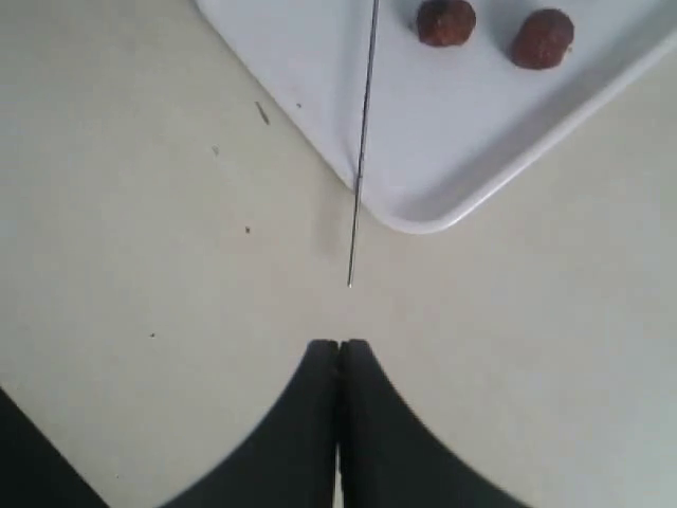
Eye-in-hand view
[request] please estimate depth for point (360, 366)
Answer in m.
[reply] 0.101
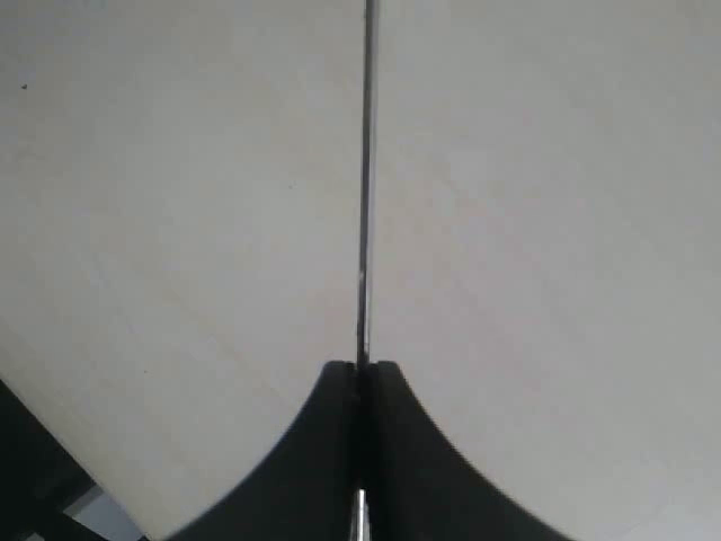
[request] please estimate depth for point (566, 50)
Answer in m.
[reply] 0.268
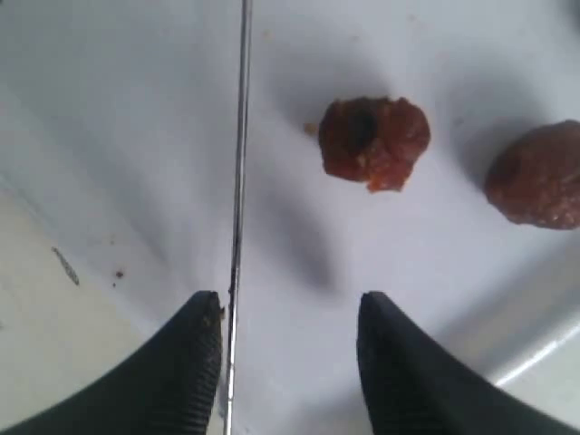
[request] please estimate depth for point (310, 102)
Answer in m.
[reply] 0.126
